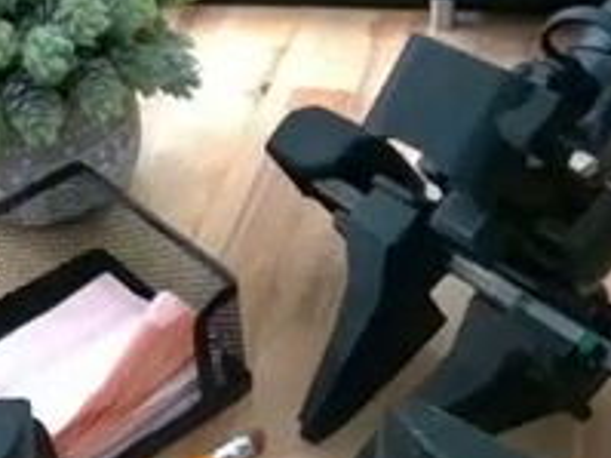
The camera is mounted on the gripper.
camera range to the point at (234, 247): 43.4 cm
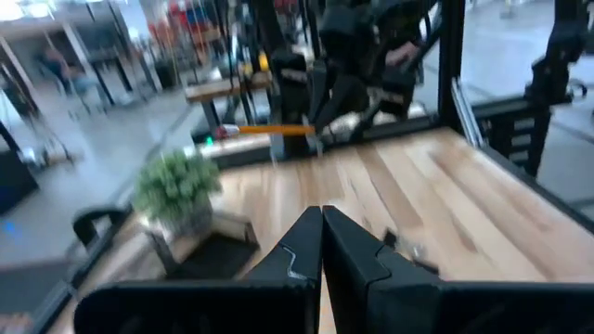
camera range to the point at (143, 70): 494.3 cm
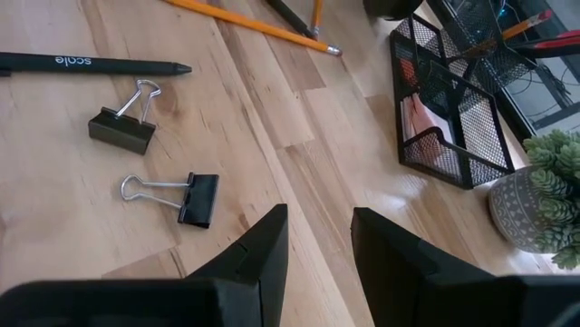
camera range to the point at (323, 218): 23.3 cm
